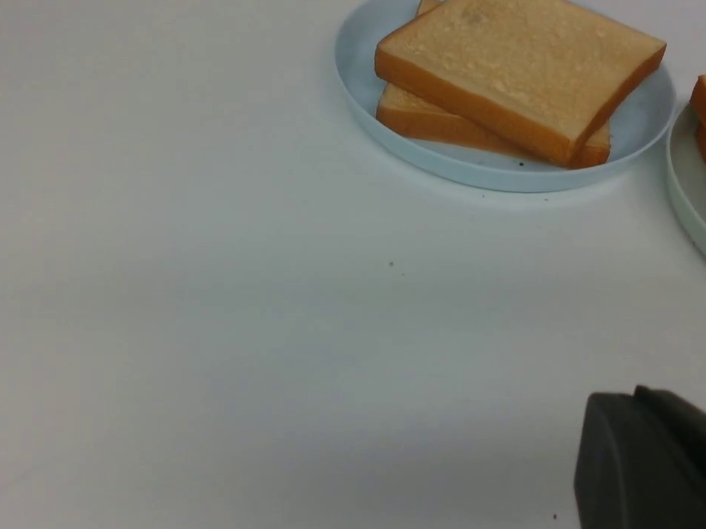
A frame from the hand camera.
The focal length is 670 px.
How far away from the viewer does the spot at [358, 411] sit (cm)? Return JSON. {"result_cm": 24.3}
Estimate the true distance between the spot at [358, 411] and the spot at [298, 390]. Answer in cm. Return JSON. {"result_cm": 2.4}
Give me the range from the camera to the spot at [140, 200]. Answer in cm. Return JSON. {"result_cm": 30.5}
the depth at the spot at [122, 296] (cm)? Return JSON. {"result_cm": 27.0}
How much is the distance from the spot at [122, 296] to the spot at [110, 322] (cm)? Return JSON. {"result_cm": 1.3}
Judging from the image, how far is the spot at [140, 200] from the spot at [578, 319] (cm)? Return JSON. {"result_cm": 19.7}
